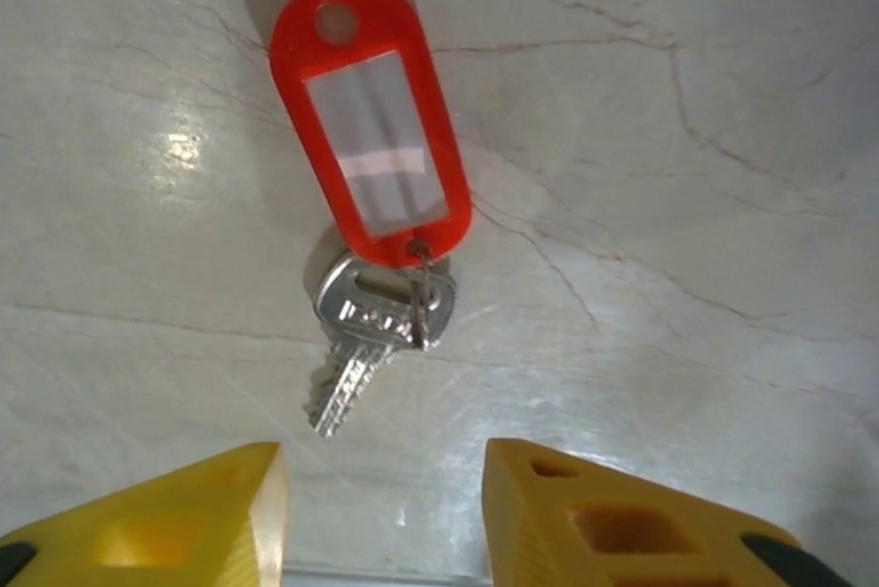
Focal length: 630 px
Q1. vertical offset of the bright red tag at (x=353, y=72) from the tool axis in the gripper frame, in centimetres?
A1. up by 5.4

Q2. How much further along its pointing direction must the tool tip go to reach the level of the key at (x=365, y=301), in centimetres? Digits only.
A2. 3.2

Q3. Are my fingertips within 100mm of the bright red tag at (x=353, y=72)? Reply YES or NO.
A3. YES.

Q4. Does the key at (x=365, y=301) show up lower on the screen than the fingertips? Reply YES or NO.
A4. NO.

